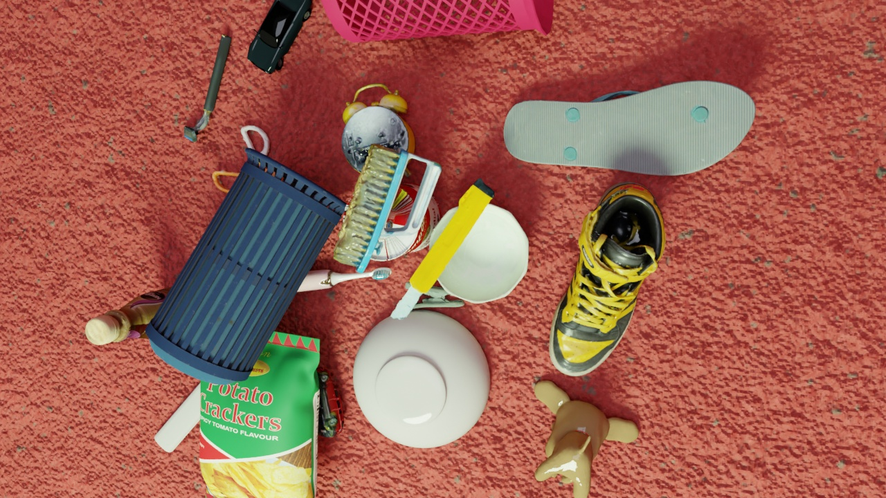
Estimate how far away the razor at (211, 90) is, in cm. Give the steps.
Opposite edges: (230, 38), (189, 140)
Real size across the view ≈ 14.4 cm
Size in the image = sqrt((230 - 189)^2 + (140 - 38)^2) = 110 px
Focal length ≈ 640 px
Distance = focal length * real size / size in the image = 640 * 14.4 / 110 = 83.8 cm
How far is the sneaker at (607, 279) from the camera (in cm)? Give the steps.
Opposite edges: (635, 183), (577, 376)
Real size across the view ≈ 22.2 cm
Size in the image = sqrt((635 - 577)^2 + (376 - 183)^2) = 202 px
Distance = focal length * real size / size in the image = 640 * 22.2 / 202 = 70.3 cm
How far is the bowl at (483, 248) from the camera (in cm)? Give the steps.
Opposite edges: (489, 203), (489, 301)
Real size across the view ≈ 11.7 cm
Size in the image = 301 - 203 = 98 px
Distance = focal length * real size / size in the image = 640 * 11.7 / 98 = 76.4 cm
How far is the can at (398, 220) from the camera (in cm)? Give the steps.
Opposite edges: (415, 185), (385, 261)
Real size across the view ≈ 9.6 cm
Size in the image = sqrt((415 - 385)^2 + (261 - 185)^2) = 82 px
Distance = focal length * real size / size in the image = 640 * 9.6 / 82 = 74.9 cm
